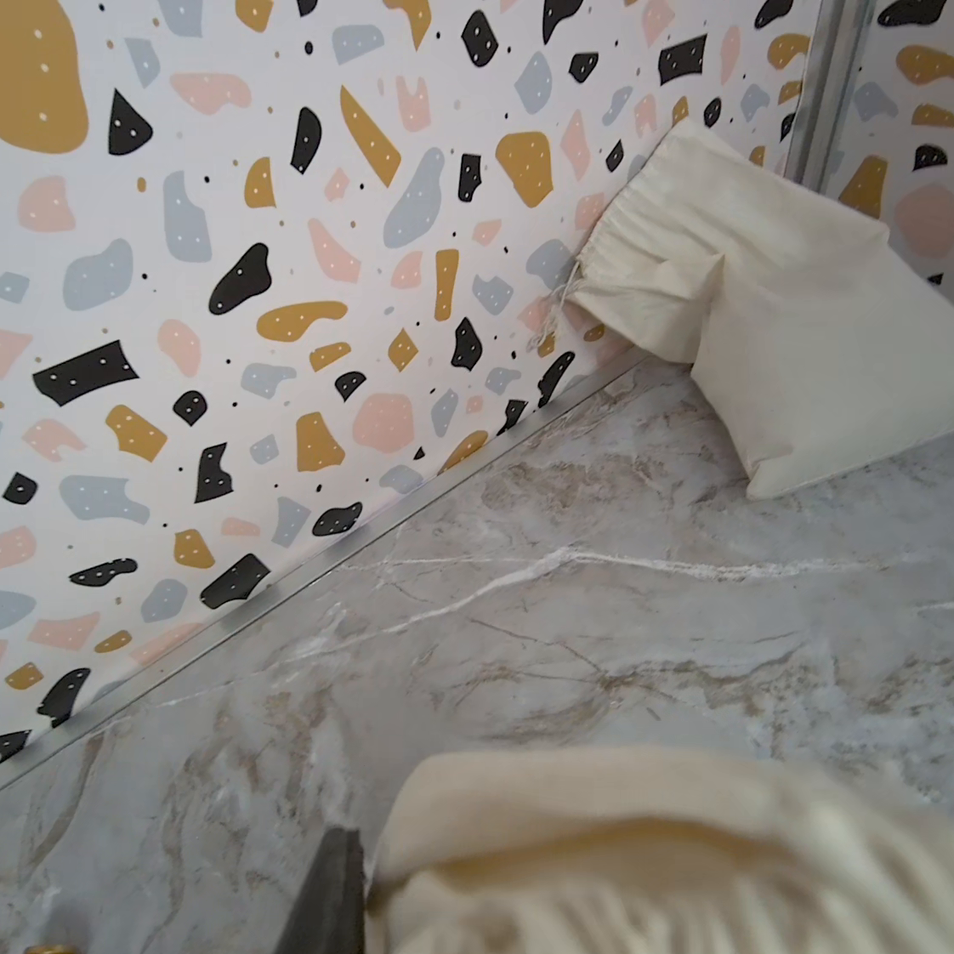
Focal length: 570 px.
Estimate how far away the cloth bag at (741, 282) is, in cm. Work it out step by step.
True size ≈ 28.4 cm
Opposite edges: (637, 175), (904, 450)
Size in pixels = √((904 − 637)² + (450 − 175)²) = 383 px
Depth = focal length × true size / size in pixels = 570 × 28.4 / 383 = 42.3 cm
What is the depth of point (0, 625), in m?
0.371
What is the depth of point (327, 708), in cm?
38.1
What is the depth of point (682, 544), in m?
0.401
